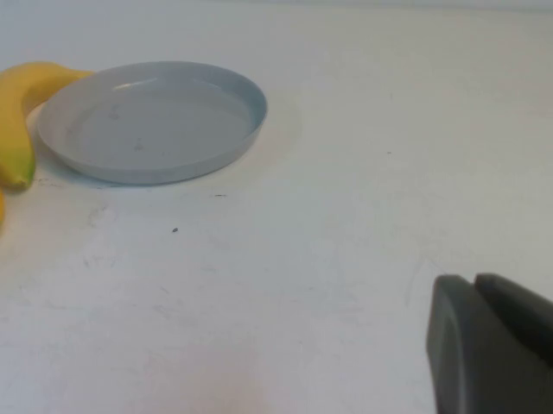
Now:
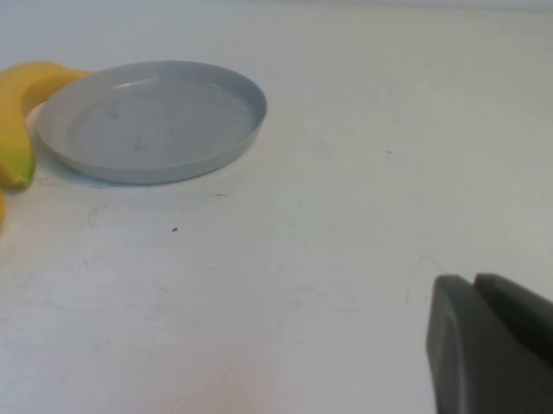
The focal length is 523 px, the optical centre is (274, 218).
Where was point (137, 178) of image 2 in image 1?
[138, 178]
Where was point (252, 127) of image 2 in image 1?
[252, 127]
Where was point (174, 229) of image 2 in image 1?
[175, 230]
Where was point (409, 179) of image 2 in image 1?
[408, 180]
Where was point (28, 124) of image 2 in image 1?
[29, 125]
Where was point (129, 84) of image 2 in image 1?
[129, 85]
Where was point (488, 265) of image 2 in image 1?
[488, 265]
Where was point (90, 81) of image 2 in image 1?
[90, 81]
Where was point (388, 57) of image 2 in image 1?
[387, 57]
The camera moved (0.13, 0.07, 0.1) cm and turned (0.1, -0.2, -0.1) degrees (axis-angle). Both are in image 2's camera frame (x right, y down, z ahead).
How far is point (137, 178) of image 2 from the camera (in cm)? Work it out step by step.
In image 1: (138, 178)
Lens distortion: small
With the camera's turn undone = (138, 178) rotated by (-0.1, 0.2, 0.1) degrees = (140, 179)
Parallax in x = 140 - 137 = 3 px, too small to triangulate
Estimated depth ≈ 38.0 cm
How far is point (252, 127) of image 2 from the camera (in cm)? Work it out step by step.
In image 1: (252, 127)
Lens distortion: small
With the camera's turn undone = (252, 127) rotated by (-0.1, 0.2, 0.1) degrees = (254, 128)
Parallax in x = 254 - 252 = 2 px, too small to triangulate
Estimated depth ≈ 44.3 cm
